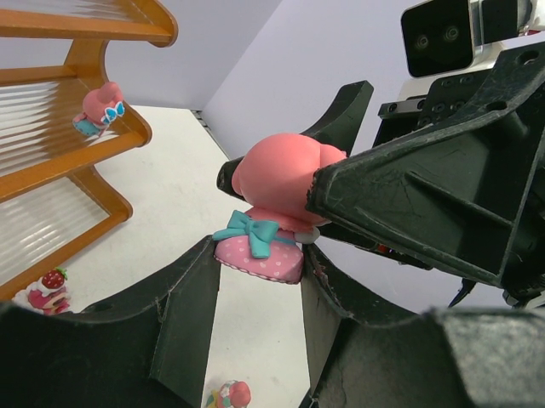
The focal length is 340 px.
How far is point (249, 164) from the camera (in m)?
0.128
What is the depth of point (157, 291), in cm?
8.5
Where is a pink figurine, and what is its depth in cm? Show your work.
Pixel: (277, 183)
Endpoints: (254, 276), (300, 134)
Size in the image = sqrt((300 - 254)^2 + (276 - 134)^2) = 149 px
Actual size: about 5.5 cm
Distance from the camera = focal length * actual size / size in the image = 340 * 5.5 / 149 = 12.6 cm
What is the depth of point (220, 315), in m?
0.556
